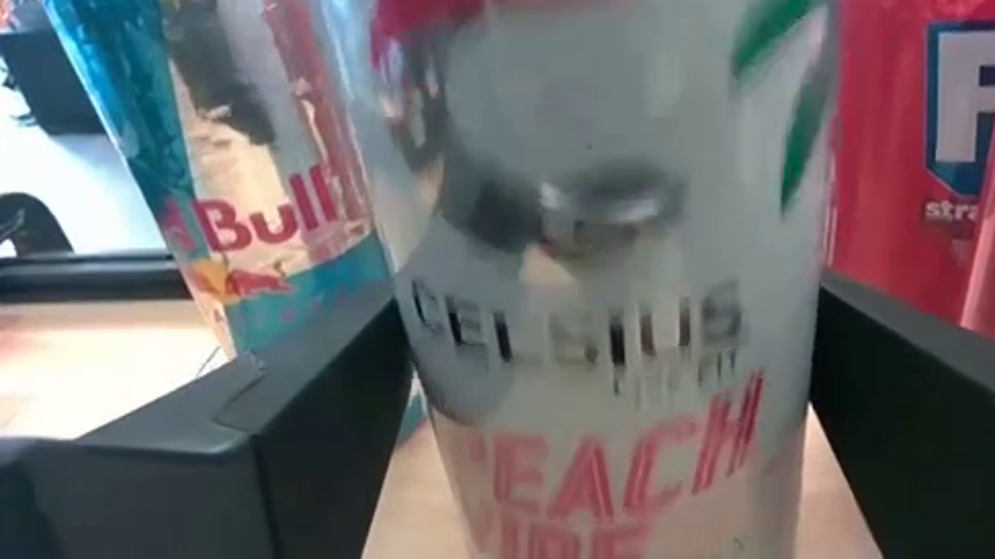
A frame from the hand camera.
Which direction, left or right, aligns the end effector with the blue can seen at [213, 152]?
left
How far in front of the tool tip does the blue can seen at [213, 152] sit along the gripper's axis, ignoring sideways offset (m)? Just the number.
0.033
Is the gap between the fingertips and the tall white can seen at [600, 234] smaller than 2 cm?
No
